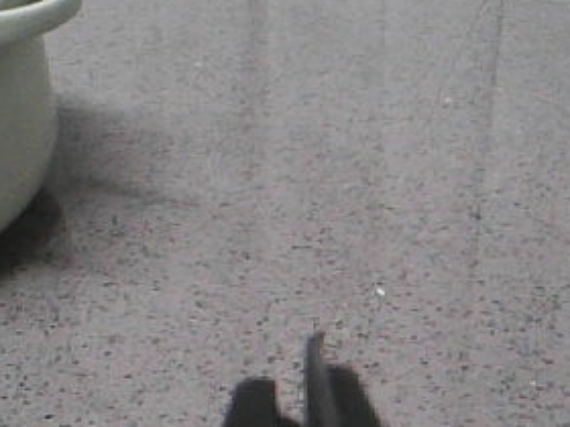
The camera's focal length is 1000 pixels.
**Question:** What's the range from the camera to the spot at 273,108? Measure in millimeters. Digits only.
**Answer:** 582

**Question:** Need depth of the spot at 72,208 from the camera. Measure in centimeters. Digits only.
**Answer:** 48.2

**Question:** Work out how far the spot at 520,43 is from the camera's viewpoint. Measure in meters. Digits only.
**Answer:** 0.672

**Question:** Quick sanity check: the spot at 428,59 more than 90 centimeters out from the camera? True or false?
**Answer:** false

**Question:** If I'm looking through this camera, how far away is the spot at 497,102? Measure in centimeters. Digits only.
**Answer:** 59.3

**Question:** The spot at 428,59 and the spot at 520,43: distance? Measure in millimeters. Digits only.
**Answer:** 71

